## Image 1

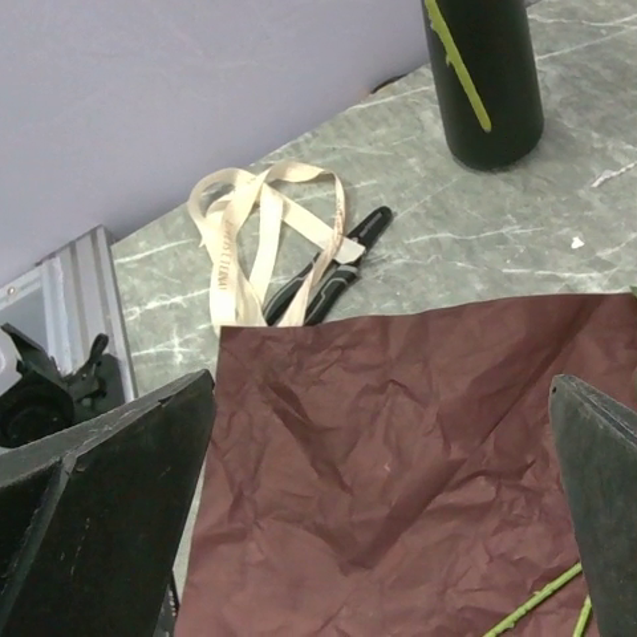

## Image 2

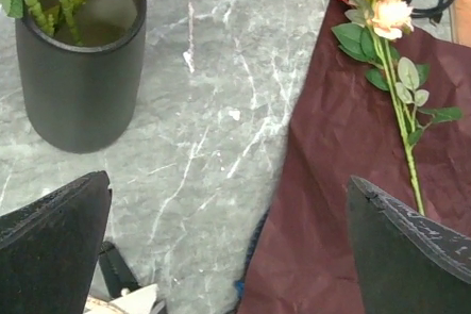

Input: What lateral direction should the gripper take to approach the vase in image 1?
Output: Right
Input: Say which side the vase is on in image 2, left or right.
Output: Left
